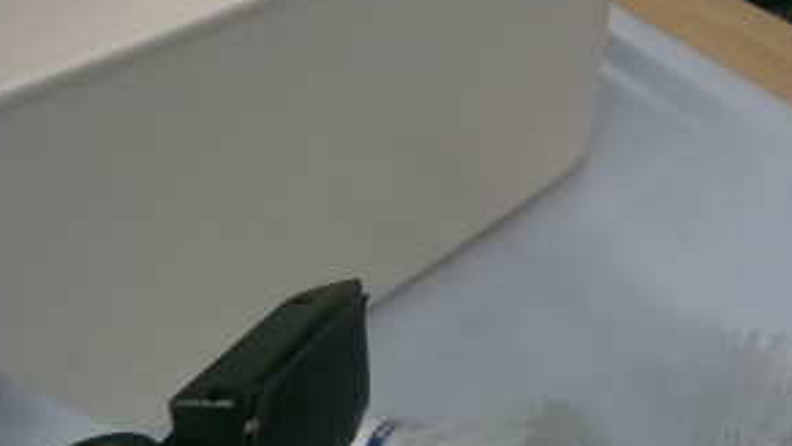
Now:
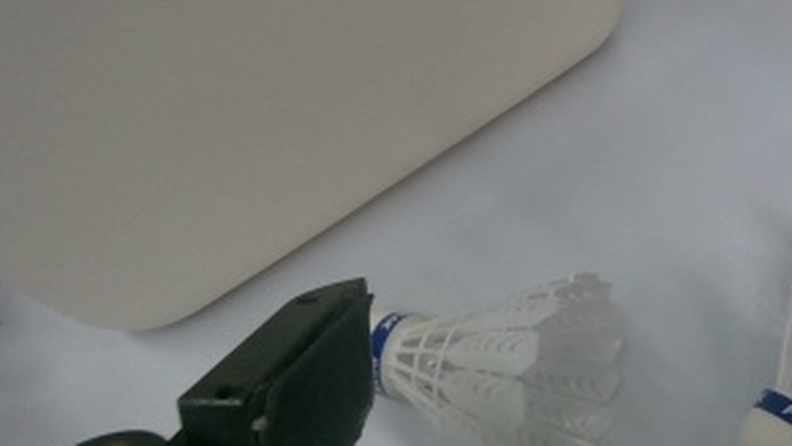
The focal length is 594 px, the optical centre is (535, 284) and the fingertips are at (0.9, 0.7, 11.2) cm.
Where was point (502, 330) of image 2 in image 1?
out of view
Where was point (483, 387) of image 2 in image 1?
out of view
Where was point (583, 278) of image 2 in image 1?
[550, 408]
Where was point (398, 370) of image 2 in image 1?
out of view
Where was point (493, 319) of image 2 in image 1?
[474, 441]
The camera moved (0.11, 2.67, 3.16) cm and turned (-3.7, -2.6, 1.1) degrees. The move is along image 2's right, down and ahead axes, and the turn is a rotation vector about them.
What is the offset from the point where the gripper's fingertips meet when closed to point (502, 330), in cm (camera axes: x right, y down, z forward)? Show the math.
In image 1: out of view, so can't triangulate
Depth ≈ 13.9 cm
Right of the camera = (x - centre x) × depth / focal length = (502 - 535) × 13.9 / 594 = -0.8 cm
Down from the camera = (y - centre y) × depth / focal length = (330 - 284) × 13.9 / 594 = 1.1 cm
Offset = (right, down, depth) - fingertips = (-0.8, 1.1, 13.9) - (0.9, 0.7, 11.2) = (-1.7, 0.4, 2.7) cm
Between the fingers? no
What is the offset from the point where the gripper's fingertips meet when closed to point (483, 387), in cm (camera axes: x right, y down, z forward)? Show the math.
In image 1: out of view, so can't triangulate
Depth ≈ 13.7 cm
Right of the camera = (x - centre x) × depth / focal length = (483 - 535) × 13.7 / 594 = -1.2 cm
Down from the camera = (y - centre y) × depth / focal length = (387 - 284) × 13.7 / 594 = 2.4 cm
Offset = (right, down, depth) - fingertips = (-1.2, 2.4, 13.7) - (0.9, 0.7, 11.2) = (-2.1, 1.7, 2.5) cm
Between the fingers? no
